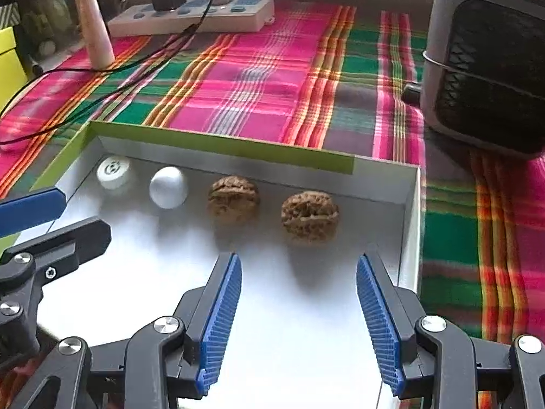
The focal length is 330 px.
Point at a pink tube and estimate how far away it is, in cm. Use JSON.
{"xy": [93, 22], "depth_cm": 31.6}
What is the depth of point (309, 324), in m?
0.15
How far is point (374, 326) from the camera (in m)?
0.09
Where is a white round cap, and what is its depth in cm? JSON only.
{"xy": [114, 171], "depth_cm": 20.5}
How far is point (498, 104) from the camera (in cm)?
19.3
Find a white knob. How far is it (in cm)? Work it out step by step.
Location: (168, 187)
Edge pixels: (161, 168), (174, 209)
Size in the image = √((174 − 161)² + (209 − 168)²) = 43 px
True size ≈ 2.7 cm
Distance = focal length × true size / size in the image = 330 × 2.7 / 43 = 20.7 cm
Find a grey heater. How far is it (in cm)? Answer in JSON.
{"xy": [507, 60], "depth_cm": 17.2}
